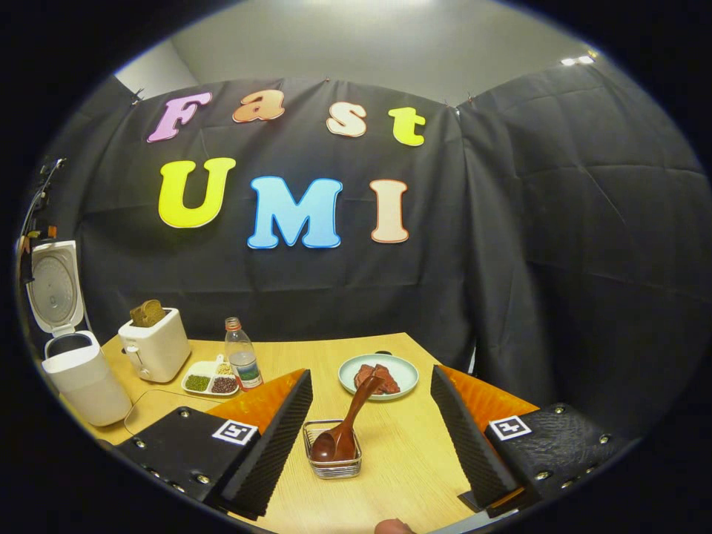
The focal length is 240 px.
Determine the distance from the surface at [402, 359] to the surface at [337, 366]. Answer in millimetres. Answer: 178 millimetres
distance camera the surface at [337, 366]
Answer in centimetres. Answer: 61 centimetres
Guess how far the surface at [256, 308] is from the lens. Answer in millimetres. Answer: 893 millimetres
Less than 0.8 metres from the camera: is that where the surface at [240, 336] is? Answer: yes
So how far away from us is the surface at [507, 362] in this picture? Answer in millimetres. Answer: 686 millimetres
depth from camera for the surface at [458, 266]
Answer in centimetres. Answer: 99 centimetres
